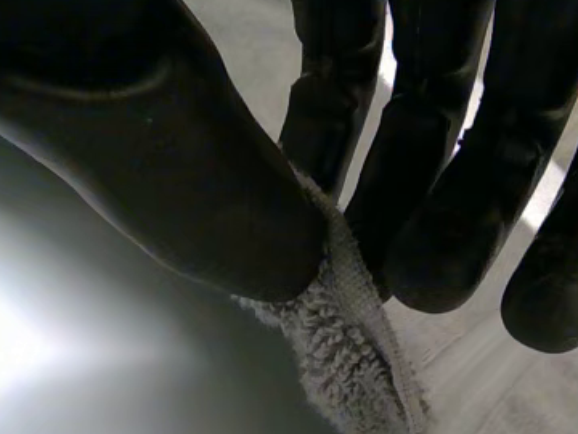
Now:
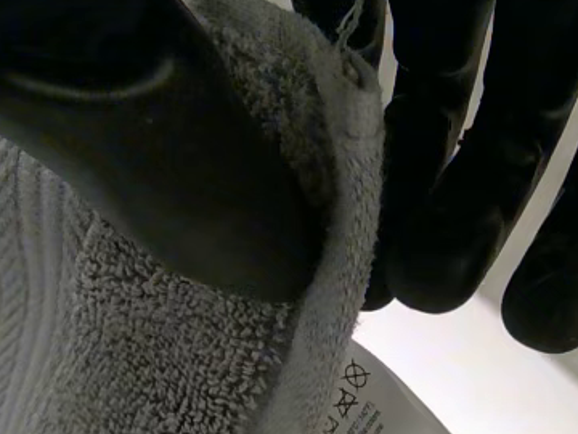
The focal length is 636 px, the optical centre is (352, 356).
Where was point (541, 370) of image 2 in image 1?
out of view
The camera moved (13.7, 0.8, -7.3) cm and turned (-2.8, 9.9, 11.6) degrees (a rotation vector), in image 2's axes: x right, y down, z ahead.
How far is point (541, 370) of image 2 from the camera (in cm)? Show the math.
In image 1: out of view, so can't triangulate
Depth by eye ≈ 69.7 cm
